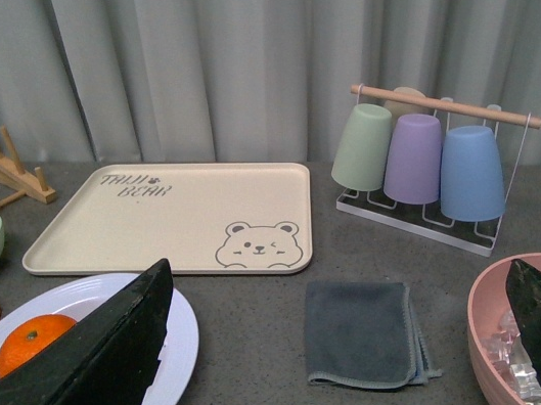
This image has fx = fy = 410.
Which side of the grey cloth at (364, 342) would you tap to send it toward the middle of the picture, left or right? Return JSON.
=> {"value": "right"}
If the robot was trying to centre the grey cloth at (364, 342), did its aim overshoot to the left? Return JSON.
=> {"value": "yes"}
